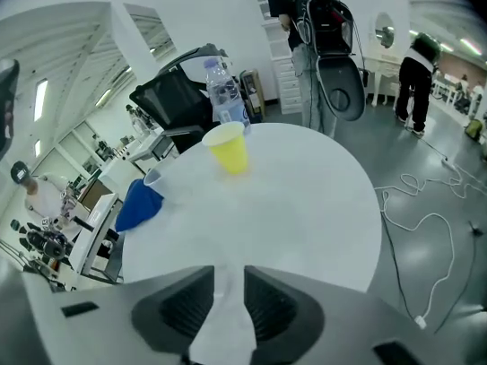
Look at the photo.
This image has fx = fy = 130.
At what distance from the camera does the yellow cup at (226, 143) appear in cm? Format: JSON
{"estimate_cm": 19.3}
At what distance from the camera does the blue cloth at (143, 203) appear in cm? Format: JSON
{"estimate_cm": 25.9}
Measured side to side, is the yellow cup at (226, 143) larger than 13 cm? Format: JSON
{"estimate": false}
